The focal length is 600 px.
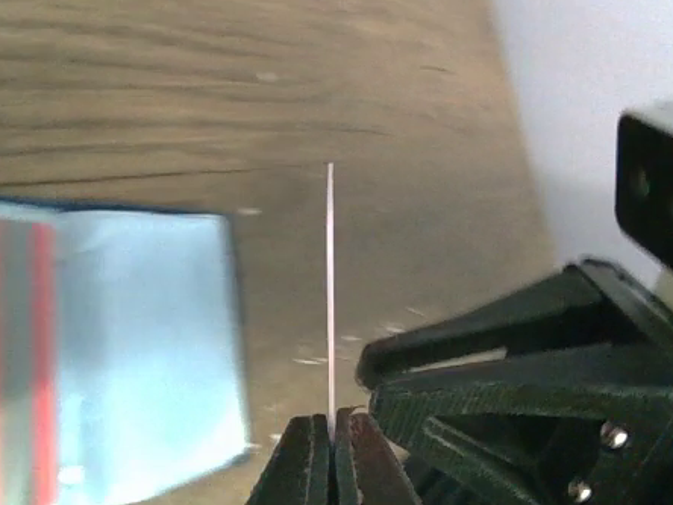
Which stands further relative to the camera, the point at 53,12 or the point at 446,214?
the point at 446,214

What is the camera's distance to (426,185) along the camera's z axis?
440 millimetres

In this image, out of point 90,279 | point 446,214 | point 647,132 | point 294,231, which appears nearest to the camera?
point 647,132

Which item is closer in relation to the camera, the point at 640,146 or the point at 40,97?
the point at 640,146

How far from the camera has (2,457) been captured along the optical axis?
0.164 m

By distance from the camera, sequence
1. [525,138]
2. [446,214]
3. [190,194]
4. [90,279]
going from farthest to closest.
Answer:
[525,138]
[446,214]
[190,194]
[90,279]

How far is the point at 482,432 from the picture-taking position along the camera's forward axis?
18.4 cm

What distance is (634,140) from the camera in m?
0.171

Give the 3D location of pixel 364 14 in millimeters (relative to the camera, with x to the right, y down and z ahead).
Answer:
(20, -167, 411)

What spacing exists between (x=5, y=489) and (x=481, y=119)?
0.497 meters

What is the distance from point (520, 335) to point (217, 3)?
0.213m

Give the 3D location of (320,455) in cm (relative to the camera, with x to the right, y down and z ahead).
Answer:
(-0.2, 2.6, 7.7)

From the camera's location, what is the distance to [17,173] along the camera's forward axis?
0.192 metres

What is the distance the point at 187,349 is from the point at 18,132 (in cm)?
9.5

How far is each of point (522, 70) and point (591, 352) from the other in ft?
2.004

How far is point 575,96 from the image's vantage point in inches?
26.73

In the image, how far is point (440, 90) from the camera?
494 mm

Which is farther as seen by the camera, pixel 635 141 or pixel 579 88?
pixel 579 88

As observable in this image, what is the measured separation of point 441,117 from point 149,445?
0.366 meters

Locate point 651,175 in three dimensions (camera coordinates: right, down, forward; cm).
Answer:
(8.9, -2.2, 16.8)

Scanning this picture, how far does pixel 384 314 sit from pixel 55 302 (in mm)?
214

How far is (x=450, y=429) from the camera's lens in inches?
6.86

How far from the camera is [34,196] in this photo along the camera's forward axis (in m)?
0.195
